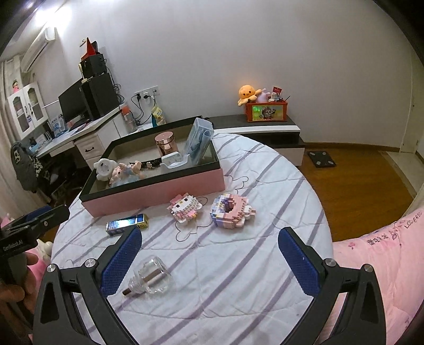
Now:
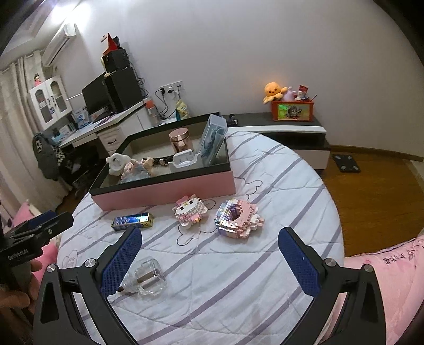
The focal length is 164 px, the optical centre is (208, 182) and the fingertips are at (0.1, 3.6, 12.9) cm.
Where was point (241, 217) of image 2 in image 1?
[235, 209]
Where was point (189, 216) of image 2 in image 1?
[186, 212]
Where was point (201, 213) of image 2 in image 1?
[197, 209]
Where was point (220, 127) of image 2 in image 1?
[207, 129]
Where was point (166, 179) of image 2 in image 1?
[157, 181]
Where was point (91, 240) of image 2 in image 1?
[85, 248]
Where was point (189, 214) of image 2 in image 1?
[186, 210]
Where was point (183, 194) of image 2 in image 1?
[176, 194]
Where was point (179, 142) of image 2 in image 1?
[165, 145]
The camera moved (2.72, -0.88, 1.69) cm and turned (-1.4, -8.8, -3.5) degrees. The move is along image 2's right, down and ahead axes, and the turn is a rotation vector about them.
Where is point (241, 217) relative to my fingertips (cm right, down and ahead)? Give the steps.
Match in image 1: (235, 209)
Lens distortion: small
Without the rotation = (235, 209) rotated by (1.4, 8.8, 3.5) degrees = (260, 208)
Disparity in x = 260 - 241 = 19 px
Pixels from centre = 260 - 208 = 52 px
Depth = (focal length * move right - pixels from centre * move ahead) / disparity = (164 * 2.72 - 52 * 1.69) / 19 = (446.08 - 87.88) / 19 = 358.2 / 19 = 18.9 cm
Right of the camera: about 3.9 cm
Down from the camera: about 4.2 cm
From the fingertips = (right, down, depth) - fingertips = (3.9, 4.2, 18.9) - (0.1, 3.6, 12.9) = (3.8, 0.6, 6.0) cm
Is that point where the fingertips would close? no
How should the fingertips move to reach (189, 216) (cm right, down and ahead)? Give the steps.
Match in image 1: (186, 212)
Lens distortion: small
Without the rotation = (186, 212) rotated by (1.4, 8.8, 3.5) degrees = (210, 207)
Disparity in x = 210 - 189 = 21 px
Pixels from centre = 210 - 208 = 2 px
Depth = (focal length * move right - pixels from centre * move ahead) / disparity = (164 * 2.72 - 2 * 1.69) / 21 = (446.08 - 3.38) / 21 = 442.7 / 21 = 21.1 cm
Right of the camera = (x - centre x) * depth / focal length = (189 - 208) * 21.1 / 164 = -2.4 cm
Down from the camera = (y - centre y) * depth / focal length = (216 - 182) * 21.1 / 164 = 4.4 cm
From the fingertips = (right, down, depth) - fingertips = (-2.4, 4.4, 21.1) - (0.1, 3.6, 12.9) = (-2.5, 0.8, 8.2) cm
Is that point where the fingertips would close? no
